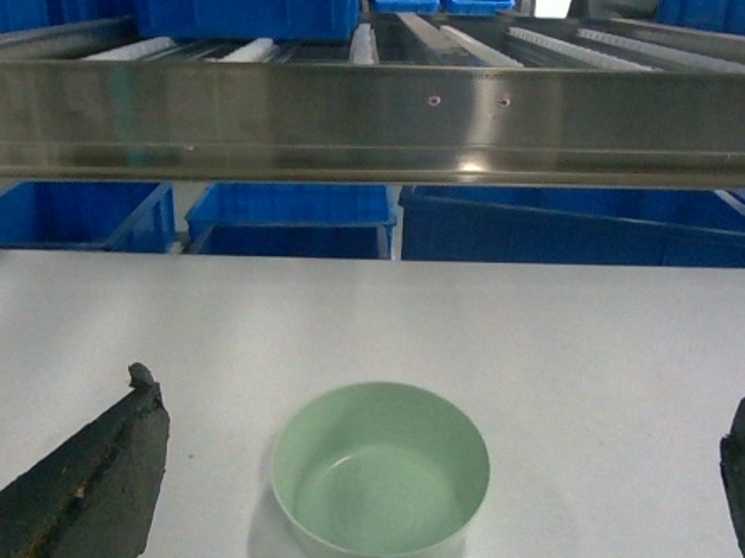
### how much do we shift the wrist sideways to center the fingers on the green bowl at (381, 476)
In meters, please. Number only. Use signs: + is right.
-0.018

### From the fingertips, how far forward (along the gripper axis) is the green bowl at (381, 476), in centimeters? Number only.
21.1

